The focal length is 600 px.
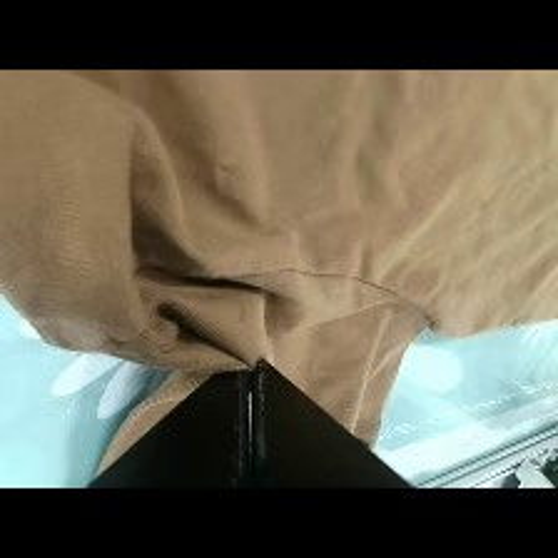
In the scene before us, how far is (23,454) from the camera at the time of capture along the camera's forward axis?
19.3cm

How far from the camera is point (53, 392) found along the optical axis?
0.18 metres

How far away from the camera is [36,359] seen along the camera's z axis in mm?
174

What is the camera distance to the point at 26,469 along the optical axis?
19.8 cm
